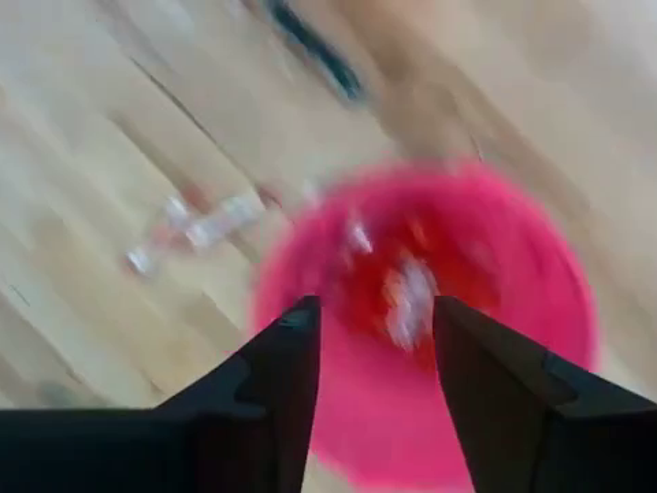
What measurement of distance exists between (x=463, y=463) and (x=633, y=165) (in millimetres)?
199

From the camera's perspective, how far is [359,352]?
0.886ft

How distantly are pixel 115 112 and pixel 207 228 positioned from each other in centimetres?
10.8

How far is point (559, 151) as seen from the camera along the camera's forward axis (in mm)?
266

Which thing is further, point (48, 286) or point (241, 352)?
point (48, 286)

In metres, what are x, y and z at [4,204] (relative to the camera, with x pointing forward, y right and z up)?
(0.363, -0.259, 0.033)

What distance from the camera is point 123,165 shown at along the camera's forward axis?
1.096ft

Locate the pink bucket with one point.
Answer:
(423, 315)

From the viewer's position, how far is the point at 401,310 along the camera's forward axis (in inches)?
10.83

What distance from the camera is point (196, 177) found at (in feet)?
1.059

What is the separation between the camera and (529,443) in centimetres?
6.4

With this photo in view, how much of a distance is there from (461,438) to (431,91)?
23.7 centimetres

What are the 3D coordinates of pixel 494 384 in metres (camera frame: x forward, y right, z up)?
(0.073, 0.028, -0.023)

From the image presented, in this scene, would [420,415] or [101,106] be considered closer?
[420,415]

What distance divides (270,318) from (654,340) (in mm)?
242

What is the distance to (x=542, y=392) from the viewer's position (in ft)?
0.200

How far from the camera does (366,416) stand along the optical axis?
0.766 feet

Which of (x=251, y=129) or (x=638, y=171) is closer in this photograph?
(x=638, y=171)
